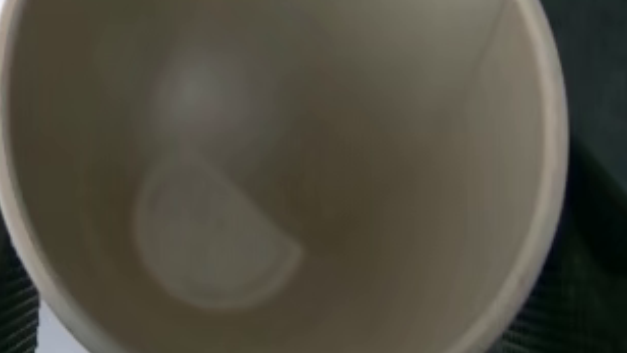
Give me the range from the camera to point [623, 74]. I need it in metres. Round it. About 0.27 metres
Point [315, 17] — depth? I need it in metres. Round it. About 0.11 metres
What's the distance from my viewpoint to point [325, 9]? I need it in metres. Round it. About 0.11 metres
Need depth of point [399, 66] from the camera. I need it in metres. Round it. About 0.11 metres
